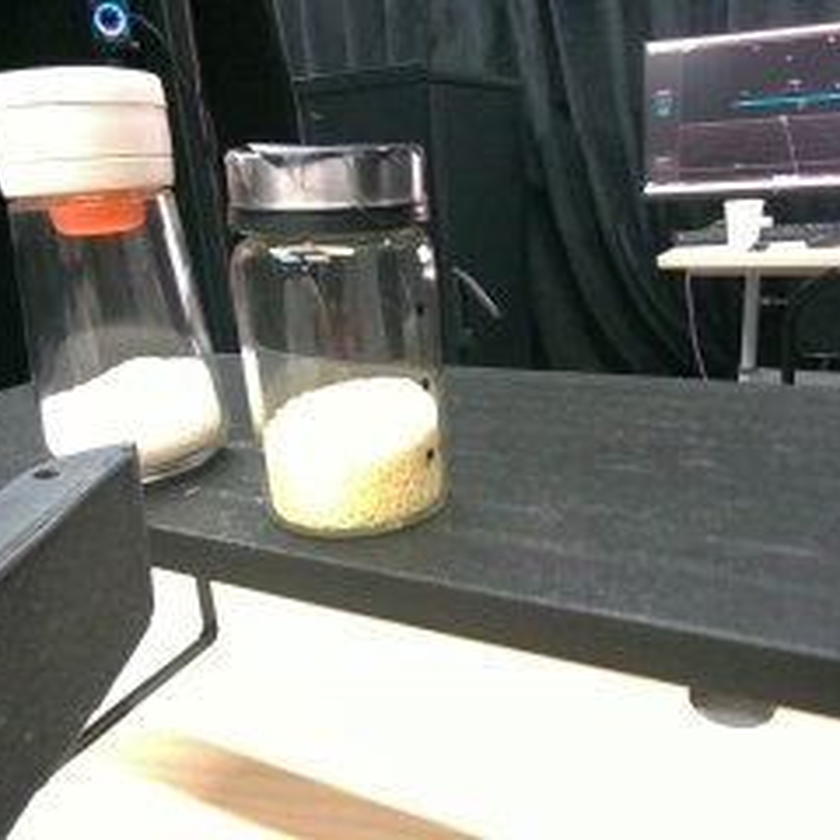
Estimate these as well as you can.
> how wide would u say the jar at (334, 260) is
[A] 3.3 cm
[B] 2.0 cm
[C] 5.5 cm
[C] 5.5 cm
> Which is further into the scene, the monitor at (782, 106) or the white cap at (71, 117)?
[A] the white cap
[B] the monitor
[B] the monitor
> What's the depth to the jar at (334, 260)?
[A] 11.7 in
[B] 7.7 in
[B] 7.7 in
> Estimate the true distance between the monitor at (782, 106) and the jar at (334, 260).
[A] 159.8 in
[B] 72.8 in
[B] 72.8 in
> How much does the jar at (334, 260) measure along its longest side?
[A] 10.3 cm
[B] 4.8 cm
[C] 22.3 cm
[A] 10.3 cm
